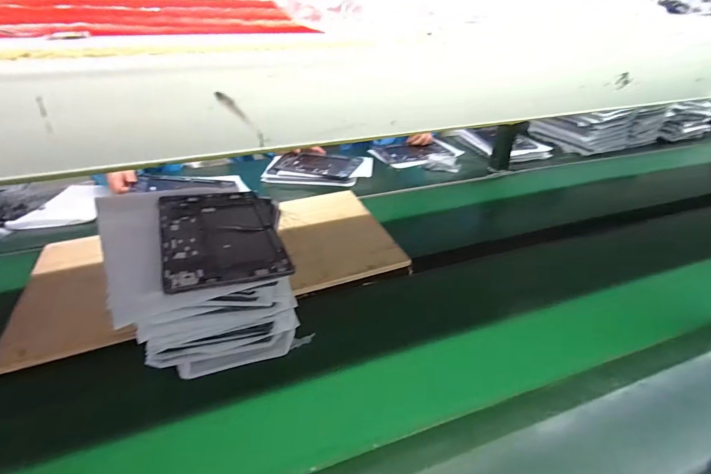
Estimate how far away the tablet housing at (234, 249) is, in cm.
58.7
